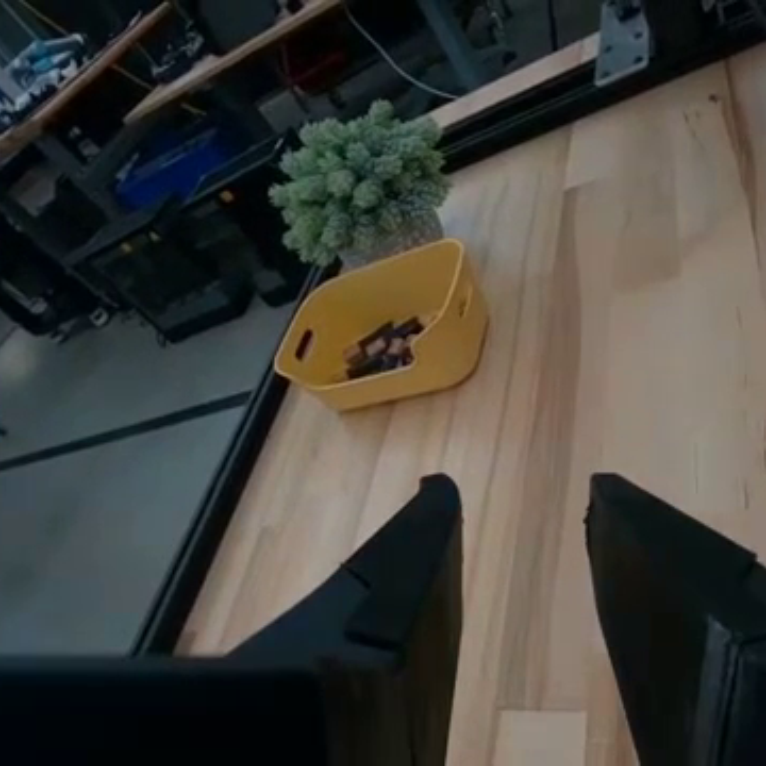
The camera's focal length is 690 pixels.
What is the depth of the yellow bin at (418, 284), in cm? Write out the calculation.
True size ~ 16.5 cm
Opposite edges: (275, 370), (483, 300)
Size in pixels = sqrt((483 - 275)**2 + (370 - 300)**2) = 219 px
Distance = focal length * true size / size in pixels = 690 * 16.5 / 219 = 52.0 cm
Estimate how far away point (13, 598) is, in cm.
235.1
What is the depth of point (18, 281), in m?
3.693
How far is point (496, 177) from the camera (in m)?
0.656
